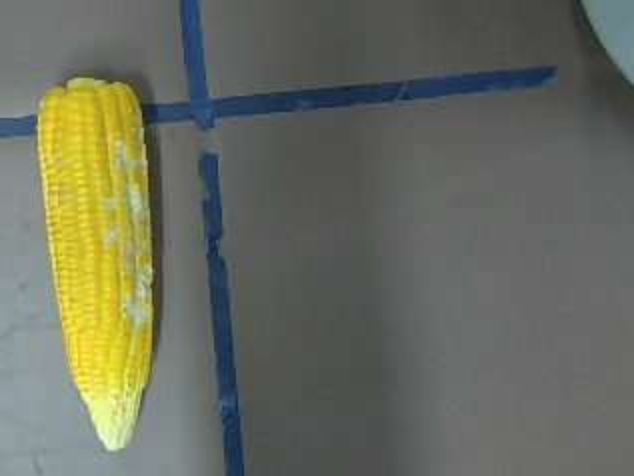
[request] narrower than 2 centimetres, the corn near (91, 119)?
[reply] no
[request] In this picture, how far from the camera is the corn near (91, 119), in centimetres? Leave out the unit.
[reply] 43.7
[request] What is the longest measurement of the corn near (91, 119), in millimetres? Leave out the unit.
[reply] 187
